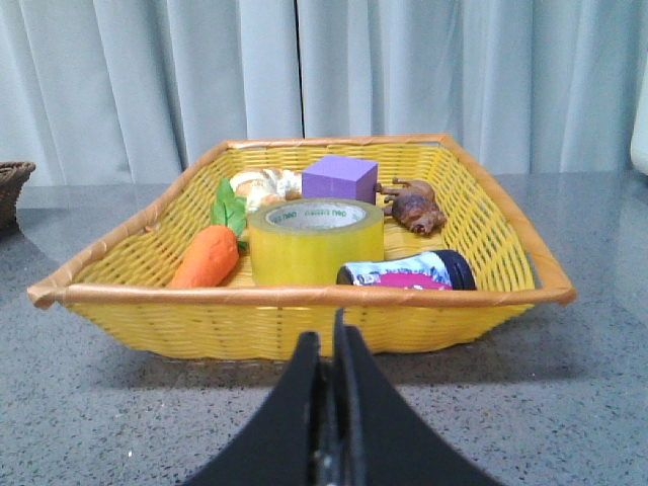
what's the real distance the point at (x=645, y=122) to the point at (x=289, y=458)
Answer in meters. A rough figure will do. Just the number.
0.69
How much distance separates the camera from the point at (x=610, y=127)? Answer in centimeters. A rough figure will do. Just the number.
70
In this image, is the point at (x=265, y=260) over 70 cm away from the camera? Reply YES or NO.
NO.
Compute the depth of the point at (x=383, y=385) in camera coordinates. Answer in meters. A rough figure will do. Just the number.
0.09
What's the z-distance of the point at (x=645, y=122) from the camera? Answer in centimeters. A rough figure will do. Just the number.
61
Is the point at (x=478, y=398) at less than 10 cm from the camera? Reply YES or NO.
NO.
